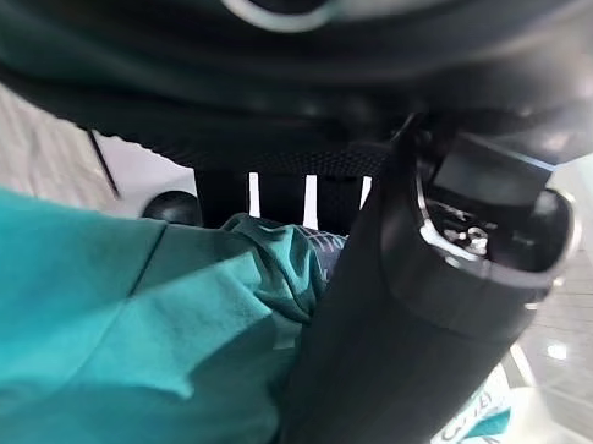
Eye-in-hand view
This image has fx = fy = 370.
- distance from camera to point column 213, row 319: 9.7 cm
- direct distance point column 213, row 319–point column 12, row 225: 5.8 cm
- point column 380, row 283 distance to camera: 6.0 cm
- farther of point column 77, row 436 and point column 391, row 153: point column 77, row 436
